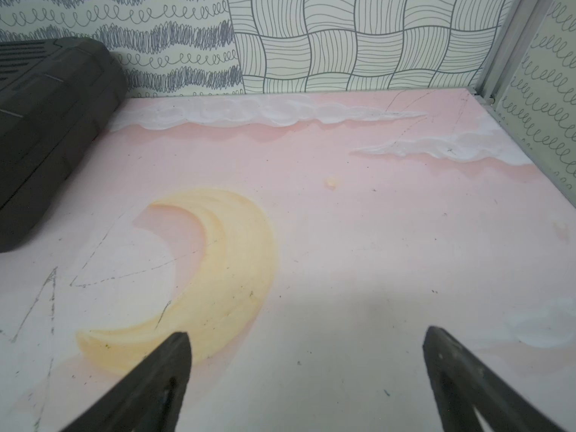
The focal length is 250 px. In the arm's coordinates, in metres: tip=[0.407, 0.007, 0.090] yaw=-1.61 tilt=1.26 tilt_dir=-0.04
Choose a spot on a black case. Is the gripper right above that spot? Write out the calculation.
Black case: at (34, 97)
Where the gripper would land: (307, 392)
Gap right in the image ≈ -0.251 m
Gap up in the image ≈ 0.192 m
Image right, in the arm's axes = (cos(yaw), sin(yaw)) = (cos(-1.61), sin(-1.61)) = (-0.039, -0.999)
Image up, in the arm's axes = (-sin(yaw), cos(yaw)) = (0.999, -0.039)
Move = gap right × image right + gap up × image up = -0.251 × (-0.039, -0.999) + 0.192 × (0.999, -0.039) = (0.202, 0.243) m
Goal = tip + move = (0.407, 0.007) + (0.202, 0.243) = (0.609, 0.250) m
Distance to move = √(0.202² + 0.243²) = 0.316 m
Lined up (within 0.02 m)? 0.316 ≥ 0.02, so no
